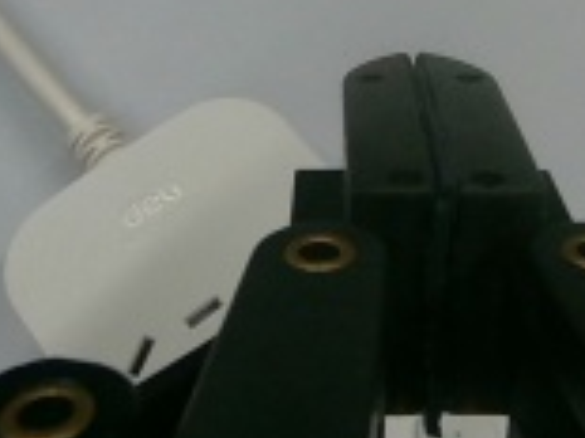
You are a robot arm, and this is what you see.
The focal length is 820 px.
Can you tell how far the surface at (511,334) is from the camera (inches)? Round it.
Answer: 3 in
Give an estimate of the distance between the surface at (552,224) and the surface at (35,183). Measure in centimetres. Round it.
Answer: 15 cm
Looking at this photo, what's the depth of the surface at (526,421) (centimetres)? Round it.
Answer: 8 cm
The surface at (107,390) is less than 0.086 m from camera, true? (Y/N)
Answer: Y
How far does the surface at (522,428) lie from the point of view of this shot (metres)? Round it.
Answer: 0.08 m
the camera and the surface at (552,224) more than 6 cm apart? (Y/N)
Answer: Y
